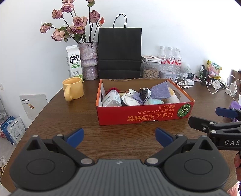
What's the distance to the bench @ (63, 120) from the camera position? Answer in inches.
14
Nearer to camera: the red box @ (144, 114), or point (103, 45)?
red box @ (144, 114)
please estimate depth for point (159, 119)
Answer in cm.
35
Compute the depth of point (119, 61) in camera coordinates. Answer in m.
0.64
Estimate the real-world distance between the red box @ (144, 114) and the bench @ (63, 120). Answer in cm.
27
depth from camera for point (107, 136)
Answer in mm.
301
